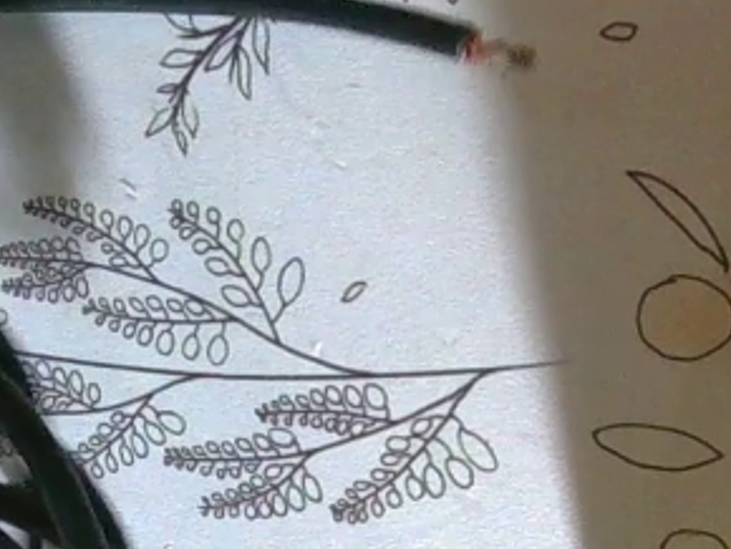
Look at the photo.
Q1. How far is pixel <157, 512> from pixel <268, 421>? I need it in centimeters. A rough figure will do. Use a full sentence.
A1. Between pixel <157, 512> and pixel <268, 421>, the distance is 2 cm.

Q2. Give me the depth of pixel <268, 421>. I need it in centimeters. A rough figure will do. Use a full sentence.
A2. The depth at pixel <268, 421> is 10 cm.

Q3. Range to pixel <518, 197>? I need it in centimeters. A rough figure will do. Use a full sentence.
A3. In this image, the depth of pixel <518, 197> is roughly 9 cm.

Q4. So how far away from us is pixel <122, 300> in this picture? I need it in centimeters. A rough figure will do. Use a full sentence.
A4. The z-distance from the camera to pixel <122, 300> is 11 cm.

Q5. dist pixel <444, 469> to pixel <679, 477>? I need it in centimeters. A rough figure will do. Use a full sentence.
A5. Going straight from pixel <444, 469> to pixel <679, 477> covers 2 cm.

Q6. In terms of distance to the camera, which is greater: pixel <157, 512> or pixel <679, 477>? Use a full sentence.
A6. Of pixel <157, 512> and pixel <679, 477>, the one sitting further away is pixel <157, 512>.

